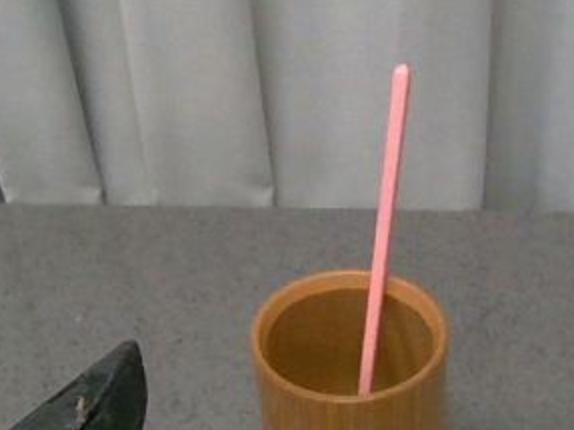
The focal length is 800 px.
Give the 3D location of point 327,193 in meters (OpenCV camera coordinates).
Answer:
(0.035, -0.019, 0.668)

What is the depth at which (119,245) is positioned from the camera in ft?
2.076

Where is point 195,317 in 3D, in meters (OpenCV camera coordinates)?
(-0.061, 0.069, 0.555)

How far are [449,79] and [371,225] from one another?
131 millimetres

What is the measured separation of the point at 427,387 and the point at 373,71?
329 millimetres

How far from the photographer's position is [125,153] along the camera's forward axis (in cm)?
66.9

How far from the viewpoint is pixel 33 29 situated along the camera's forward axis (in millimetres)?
598

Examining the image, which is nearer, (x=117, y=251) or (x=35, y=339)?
(x=35, y=339)

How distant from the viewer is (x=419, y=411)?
32.0 cm

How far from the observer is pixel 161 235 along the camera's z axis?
0.639 metres

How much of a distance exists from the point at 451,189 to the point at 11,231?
0.351 metres

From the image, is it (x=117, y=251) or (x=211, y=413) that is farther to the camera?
(x=117, y=251)

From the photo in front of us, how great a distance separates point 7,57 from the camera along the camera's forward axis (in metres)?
0.605

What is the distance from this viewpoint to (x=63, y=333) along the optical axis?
21.71 inches

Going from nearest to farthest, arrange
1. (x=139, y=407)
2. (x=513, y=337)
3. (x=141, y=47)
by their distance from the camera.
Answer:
(x=139, y=407) → (x=513, y=337) → (x=141, y=47)

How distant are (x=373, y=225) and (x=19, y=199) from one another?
0.973ft

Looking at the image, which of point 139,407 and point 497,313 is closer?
point 139,407

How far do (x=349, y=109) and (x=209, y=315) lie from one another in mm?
192

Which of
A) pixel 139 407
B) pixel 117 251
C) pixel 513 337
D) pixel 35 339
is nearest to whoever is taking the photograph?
pixel 139 407

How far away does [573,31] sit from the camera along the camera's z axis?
569 millimetres

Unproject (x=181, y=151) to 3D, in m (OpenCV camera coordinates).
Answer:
(-0.081, -0.051, 0.641)

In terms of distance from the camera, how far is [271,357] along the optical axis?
13.92 inches

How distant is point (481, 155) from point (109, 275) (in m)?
0.299
